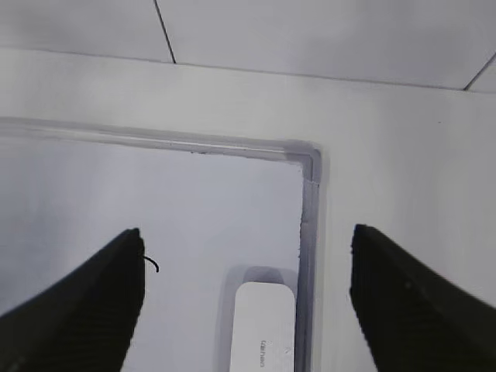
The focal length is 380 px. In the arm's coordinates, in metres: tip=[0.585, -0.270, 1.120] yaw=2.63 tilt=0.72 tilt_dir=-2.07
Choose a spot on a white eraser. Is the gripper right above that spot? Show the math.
White eraser: at (262, 346)
Where the gripper would land: (244, 276)
Gap right in the image ≈ 0.018 m
Gap up in the image ≈ -0.069 m
Image right, in the arm's axes = (cos(yaw), sin(yaw)) = (cos(2.63), sin(2.63)) = (-0.872, 0.490)
Image up, in the arm's axes = (-sin(yaw), cos(yaw)) = (-0.490, -0.872)
Move = gap right × image right + gap up × image up = 0.018 × (-0.872, 0.490) + (-0.069) × (-0.490, -0.872) = (0.018, 0.069) m
New position = tip + move = (0.585, -0.270) + (0.018, 0.069) = (0.603, -0.201) m
Length of the move = √(0.018² + 0.069²) = 0.071 m
Lined up (within 0.02 m)? 0.071 ≥ 0.02, so no
